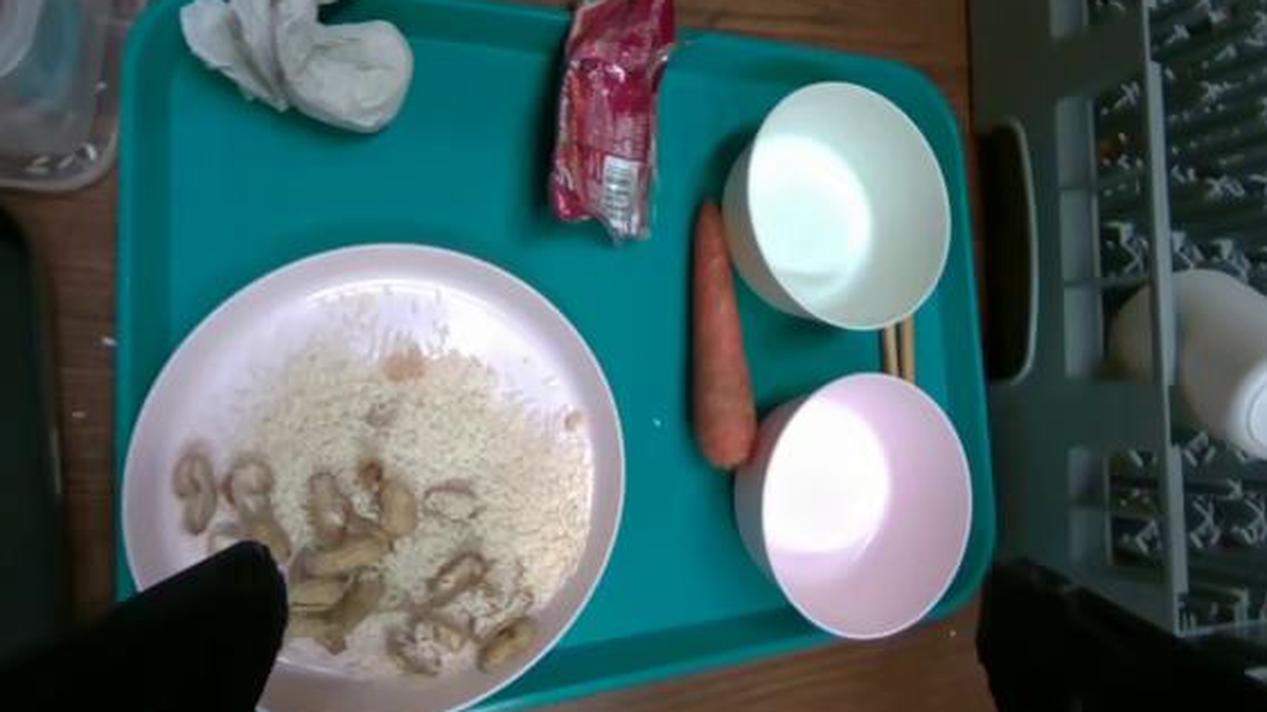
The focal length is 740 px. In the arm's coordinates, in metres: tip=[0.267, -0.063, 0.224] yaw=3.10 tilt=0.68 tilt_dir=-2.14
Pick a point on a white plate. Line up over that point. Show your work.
White plate: pixel (429, 289)
Going straight down, the gripper lands at: (422, 464)
Gap right in the picture: about -0.001 m
Gap up in the picture: about 0.072 m
Picture right, in the arm's axes = (cos(yaw), sin(yaw)) = (cos(3.10), sin(3.10)) = (-0.999, 0.042)
Picture up, in the arm's axes = (-sin(yaw), cos(yaw)) = (-0.042, -0.999)
Move = gap right * picture right + gap up * picture up = -0.001 * (-0.999, 0.042) + 0.072 * (-0.042, -0.999) = (-0.002, -0.072) m
Target = tip + move = (0.267, -0.063) + (-0.002, -0.072) = (0.265, -0.135) m
Length of the move = sqrt((-0.002)^2 + (-0.072)^2) = 0.072 m
Already lined up (within 0.02 m)? 0.072 >= 0.02, so no
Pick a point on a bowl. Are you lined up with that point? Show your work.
Bowl: pixel (853, 483)
Going straight down, the gripper lands at: (422, 464)
Gap right in the picture: about 0.214 m
Gap up in the picture: about -0.012 m
Picture right, in the arm's axes = (cos(yaw), sin(yaw)) = (cos(3.10), sin(3.10)) = (-0.999, 0.042)
Picture up, in the arm's axes = (-sin(yaw), cos(yaw)) = (-0.042, -0.999)
Move = gap right * picture right + gap up * picture up = 0.214 * (-0.999, 0.042) + (-0.012) * (-0.042, -0.999) = (-0.213, 0.021) m
Target = tip + move = (0.267, -0.063) + (-0.213, 0.021) = (0.054, -0.042) m
Length of the move = sqrt((-0.213)^2 + 0.021^2) = 0.214 m
Lined up (within 0.02 m)? 0.214 >= 0.02, so no
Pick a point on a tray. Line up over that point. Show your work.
Tray: pixel (258, 188)
Going straight down, the gripper lands at: (422, 464)
Gap right in the picture: about -0.069 m
Gap up in the picture: about 0.110 m
Picture right, in the arm's axes = (cos(yaw), sin(yaw)) = (cos(3.10), sin(3.10)) = (-0.999, 0.042)
Picture up, in the arm's axes = (-sin(yaw), cos(yaw)) = (-0.042, -0.999)
Move = gap right * picture right + gap up * picture up = -0.069 * (-0.999, 0.042) + 0.110 * (-0.042, -0.999) = (0.064, -0.113) m
Target = tip + move = (0.267, -0.063) + (0.064, -0.113) = (0.331, -0.176) m
Length of the move = sqrt(0.064^2 + (-0.113)^2) = 0.130 m
Already lined up (within 0.02 m)? 0.130 >= 0.02, so no
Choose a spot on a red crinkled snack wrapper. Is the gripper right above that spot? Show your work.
Red crinkled snack wrapper: pixel (623, 25)
Going straight down, the gripper lands at: (422, 464)
Gap right in the picture: about 0.079 m
Gap up in the picture: about 0.200 m
Picture right, in the arm's axes = (cos(yaw), sin(yaw)) = (cos(3.10), sin(3.10)) = (-0.999, 0.042)
Picture up, in the arm's axes = (-sin(yaw), cos(yaw)) = (-0.042, -0.999)
Move = gap right * picture right + gap up * picture up = 0.079 * (-0.999, 0.042) + 0.200 * (-0.042, -0.999) = (-0.087, -0.196) m
Target = tip + move = (0.267, -0.063) + (-0.087, -0.196) = (0.180, -0.259) m
Length of the move = sqrt((-0.087)^2 + (-0.196)^2) = 0.214 m
Lined up (within 0.02 m)? 0.214 >= 0.02, so no
